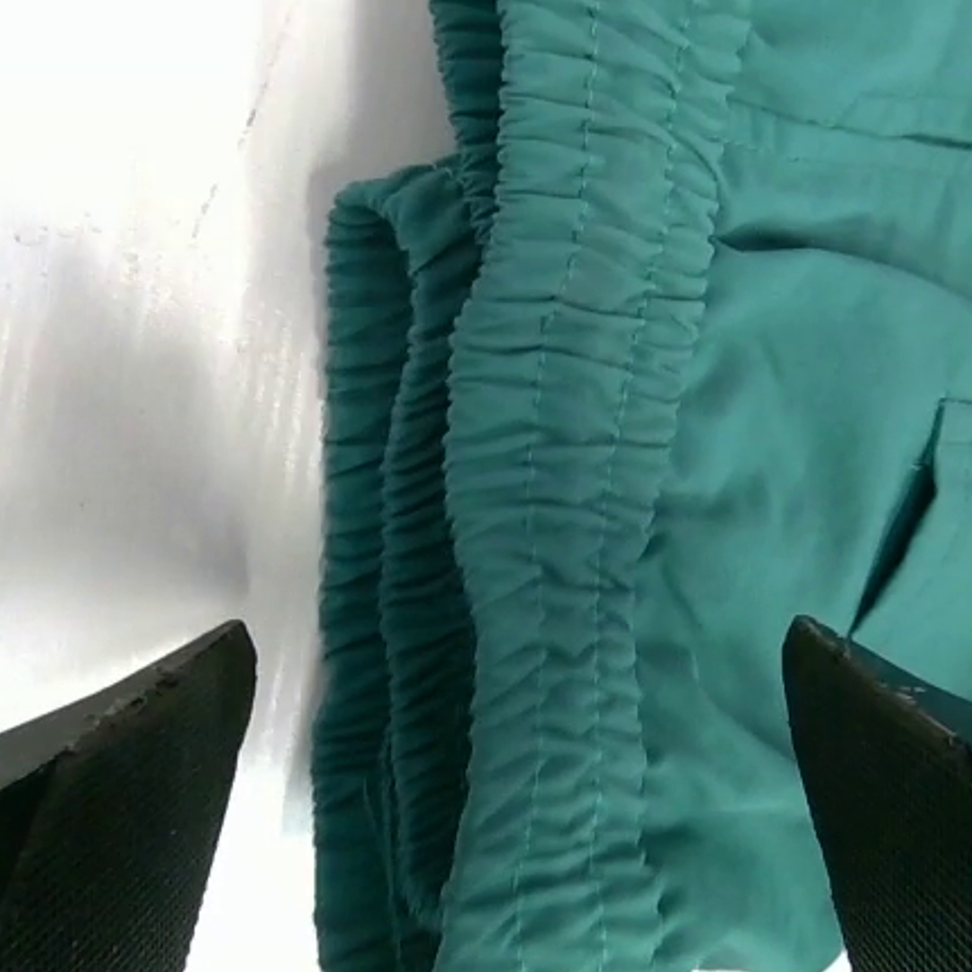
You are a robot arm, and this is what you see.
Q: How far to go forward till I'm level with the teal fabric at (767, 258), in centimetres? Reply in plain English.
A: The teal fabric lies ahead of the gripper tips, along the gripper axis, by 9.6 cm.
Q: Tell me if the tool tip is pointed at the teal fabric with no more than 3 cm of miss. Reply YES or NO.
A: NO
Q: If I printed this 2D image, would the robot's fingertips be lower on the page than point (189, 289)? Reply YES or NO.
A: YES.
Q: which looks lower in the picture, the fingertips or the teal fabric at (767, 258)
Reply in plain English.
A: In the picture, the fingertips appear lower than the teal fabric at (767, 258).
